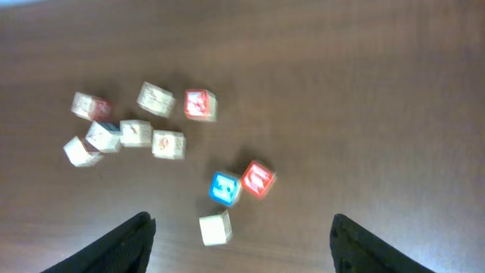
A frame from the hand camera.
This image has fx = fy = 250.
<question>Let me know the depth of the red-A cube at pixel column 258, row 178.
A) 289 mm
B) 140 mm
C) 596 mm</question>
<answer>A) 289 mm</answer>
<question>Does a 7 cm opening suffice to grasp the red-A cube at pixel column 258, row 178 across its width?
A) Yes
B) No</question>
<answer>A) Yes</answer>
